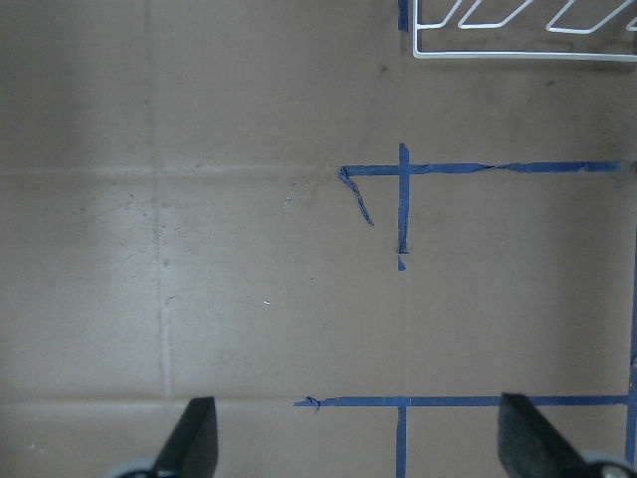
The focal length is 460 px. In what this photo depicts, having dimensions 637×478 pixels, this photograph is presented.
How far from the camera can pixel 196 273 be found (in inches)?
18.79

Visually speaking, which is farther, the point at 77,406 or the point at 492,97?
the point at 77,406

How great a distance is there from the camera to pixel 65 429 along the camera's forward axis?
49.6 cm

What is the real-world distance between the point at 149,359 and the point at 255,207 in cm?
19.6

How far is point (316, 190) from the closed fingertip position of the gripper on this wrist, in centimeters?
32.6

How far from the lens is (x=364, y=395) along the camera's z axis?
48.4 centimetres

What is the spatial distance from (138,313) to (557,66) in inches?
19.26

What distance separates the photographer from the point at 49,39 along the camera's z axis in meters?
0.460

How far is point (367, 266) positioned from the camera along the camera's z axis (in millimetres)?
473

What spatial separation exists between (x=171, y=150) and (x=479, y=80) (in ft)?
1.029

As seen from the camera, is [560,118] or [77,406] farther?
[77,406]

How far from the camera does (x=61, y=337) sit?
48.7 cm

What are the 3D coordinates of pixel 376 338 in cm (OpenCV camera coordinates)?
(5.8, 10.2, 47.9)

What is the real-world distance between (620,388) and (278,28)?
50.7 centimetres

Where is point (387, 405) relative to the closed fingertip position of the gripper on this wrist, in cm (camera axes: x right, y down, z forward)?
(5.8, 11.7, 32.5)

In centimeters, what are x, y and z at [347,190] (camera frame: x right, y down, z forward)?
(2.7, -4.9, 46.7)

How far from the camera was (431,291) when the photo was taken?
47.4 cm

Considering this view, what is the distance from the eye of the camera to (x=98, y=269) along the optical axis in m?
0.479

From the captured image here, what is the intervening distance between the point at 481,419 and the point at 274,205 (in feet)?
1.017

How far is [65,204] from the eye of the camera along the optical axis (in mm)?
474

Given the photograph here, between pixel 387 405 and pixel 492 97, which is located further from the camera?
pixel 387 405

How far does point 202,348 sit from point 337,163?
23.7cm

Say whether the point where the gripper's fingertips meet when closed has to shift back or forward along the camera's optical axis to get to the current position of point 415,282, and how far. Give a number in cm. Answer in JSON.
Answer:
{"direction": "forward", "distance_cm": 31.3}

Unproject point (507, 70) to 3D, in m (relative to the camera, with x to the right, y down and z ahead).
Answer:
(0.183, -0.166, 0.453)

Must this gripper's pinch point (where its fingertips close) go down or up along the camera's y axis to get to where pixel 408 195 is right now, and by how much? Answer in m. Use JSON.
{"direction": "up", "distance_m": 0.101}
